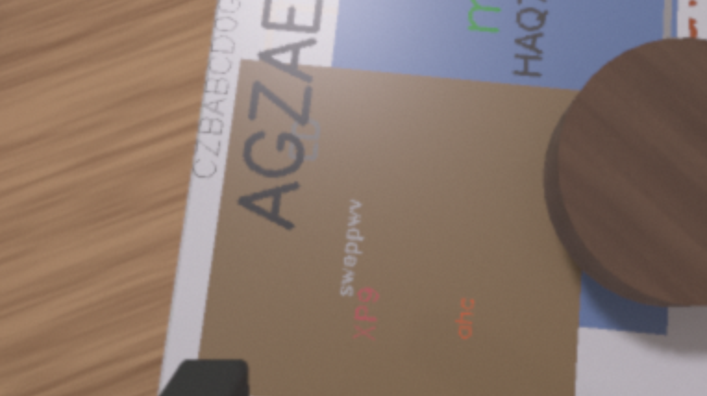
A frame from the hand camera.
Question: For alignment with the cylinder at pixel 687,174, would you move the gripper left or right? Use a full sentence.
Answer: Horizontally, the cylinder at pixel 687,174 is offset from the gripper to the right.

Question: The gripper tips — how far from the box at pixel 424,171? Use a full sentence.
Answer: The box at pixel 424,171 is located 7.7 cm from the end effector's fingertips.

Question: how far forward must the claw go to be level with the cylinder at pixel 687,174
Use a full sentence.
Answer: Along the gripper's pointing direction, the cylinder at pixel 687,174 lies ahead of the fingertips by 5.5 cm.

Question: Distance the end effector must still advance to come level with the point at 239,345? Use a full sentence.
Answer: The fingertips would come level with the point at 239,345 after a forward move of 6.0 cm.

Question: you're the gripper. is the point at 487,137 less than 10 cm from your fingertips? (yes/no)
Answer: yes

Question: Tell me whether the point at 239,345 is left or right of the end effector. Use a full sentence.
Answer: From the hand's current position, the point at 239,345 is to the left.

